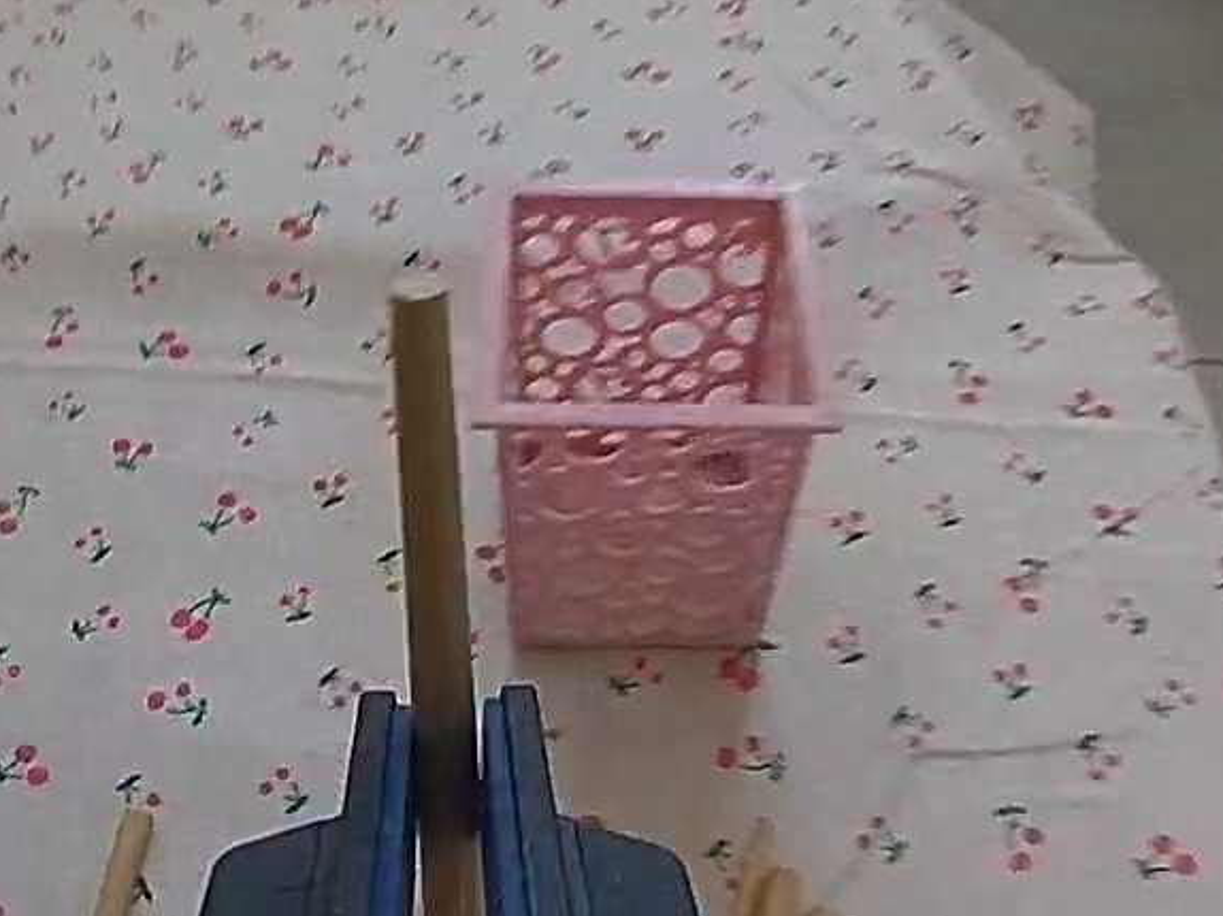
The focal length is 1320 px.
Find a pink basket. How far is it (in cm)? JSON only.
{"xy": [655, 416], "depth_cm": 26.8}
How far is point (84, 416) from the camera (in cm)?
41.4
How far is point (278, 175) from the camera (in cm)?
47.3
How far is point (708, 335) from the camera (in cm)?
34.1
